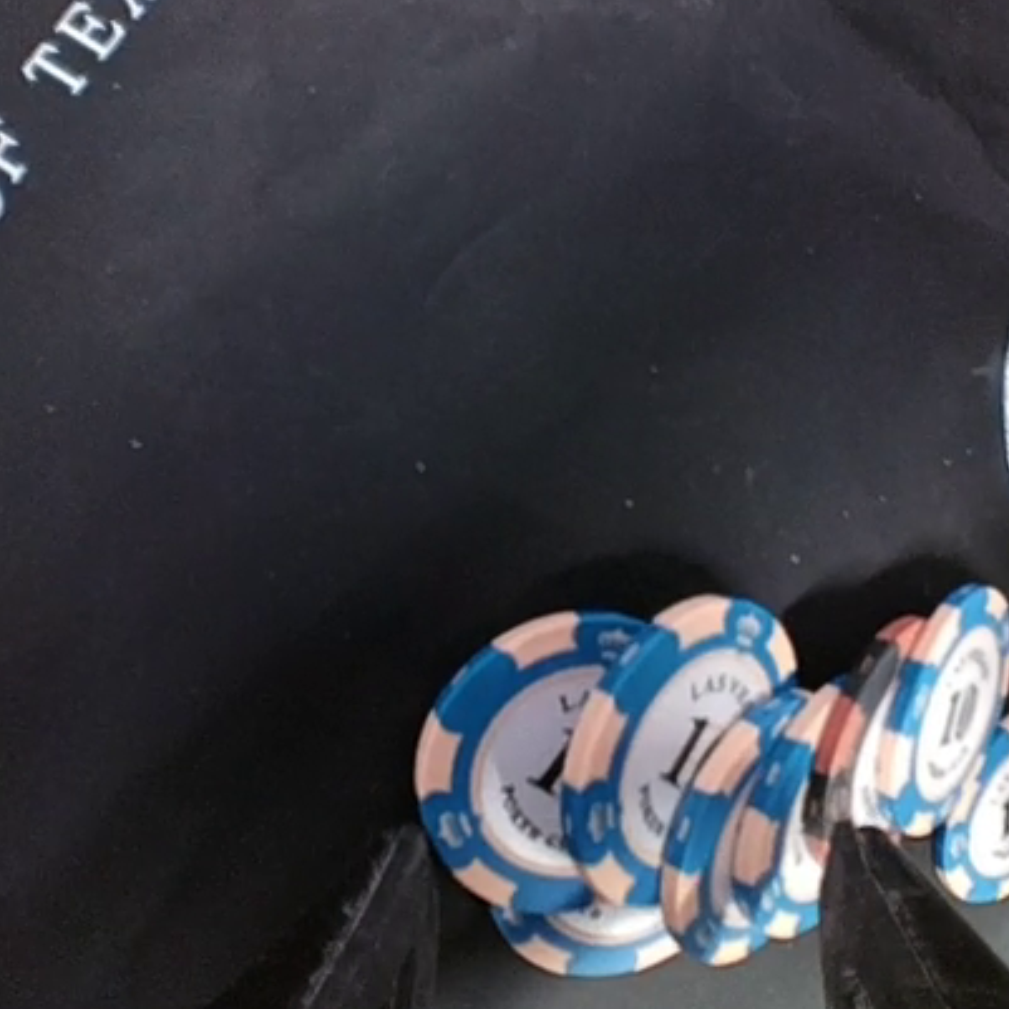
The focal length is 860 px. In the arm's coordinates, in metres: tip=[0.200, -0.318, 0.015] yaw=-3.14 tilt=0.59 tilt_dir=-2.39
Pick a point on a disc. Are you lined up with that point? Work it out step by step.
Disc: pixel (491, 751)
Going straight down, the gripper lands at: (630, 864)
Error right in the picture ≈ -0.015 m
Error up in the picture ≈ 0.015 m
Picture right, in the arm's axes = (cos(yaw), sin(yaw)) = (cos(-3.14), sin(-3.14)) = (-1.000, -0.002)
Picture up, in the arm's axes = (-sin(yaw), cos(yaw)) = (0.002, -1.000)
Move = error right × picture right + error up × picture up = -0.015 × (-1.000, -0.002) + 0.015 × (0.002, -1.000) = (0.015, -0.015) m
New position = tip + move = (0.200, -0.318) + (0.015, -0.015) = (0.215, -0.333) m
Length of the move = √(0.015² + (-0.015)²) = 0.021 m
Lined up (within 0.02 m)? 0.021 ≥ 0.02, so no
